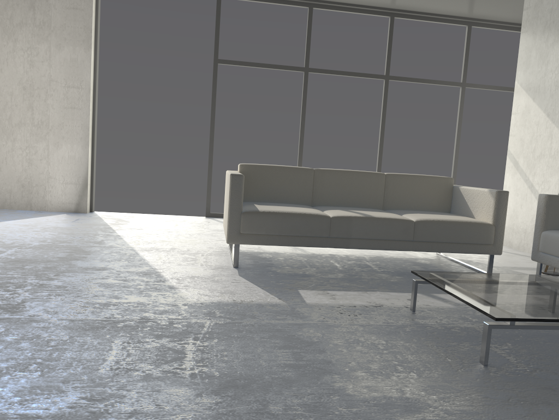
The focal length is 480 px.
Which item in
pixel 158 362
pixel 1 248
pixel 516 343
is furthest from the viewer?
pixel 1 248

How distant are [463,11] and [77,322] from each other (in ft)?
17.3

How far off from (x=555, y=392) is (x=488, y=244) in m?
1.82

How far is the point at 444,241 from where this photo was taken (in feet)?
10.6

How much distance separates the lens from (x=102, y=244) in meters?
3.52

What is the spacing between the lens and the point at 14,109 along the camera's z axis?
4969 mm

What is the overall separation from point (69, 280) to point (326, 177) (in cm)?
195

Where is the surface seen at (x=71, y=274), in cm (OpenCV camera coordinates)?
(-113, 35, 263)

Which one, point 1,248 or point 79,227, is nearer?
point 1,248

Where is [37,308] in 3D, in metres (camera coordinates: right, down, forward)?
(-1.03, 0.42, 2.05)

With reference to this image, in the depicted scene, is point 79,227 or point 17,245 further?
point 79,227

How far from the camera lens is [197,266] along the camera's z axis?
9.99 feet

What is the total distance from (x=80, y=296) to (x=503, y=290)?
6.29 ft

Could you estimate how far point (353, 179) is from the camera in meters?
3.71

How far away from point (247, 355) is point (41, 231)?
289cm

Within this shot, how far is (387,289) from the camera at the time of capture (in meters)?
2.77

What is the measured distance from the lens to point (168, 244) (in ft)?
12.1

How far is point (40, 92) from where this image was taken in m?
4.99

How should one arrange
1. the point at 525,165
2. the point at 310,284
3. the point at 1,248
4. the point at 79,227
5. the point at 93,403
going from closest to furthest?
the point at 93,403, the point at 310,284, the point at 1,248, the point at 79,227, the point at 525,165

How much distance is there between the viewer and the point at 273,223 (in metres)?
3.04

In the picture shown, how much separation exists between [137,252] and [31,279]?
891 mm

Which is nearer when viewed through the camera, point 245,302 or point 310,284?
point 245,302

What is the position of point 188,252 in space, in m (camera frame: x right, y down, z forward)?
(-0.65, 0.30, 3.46)
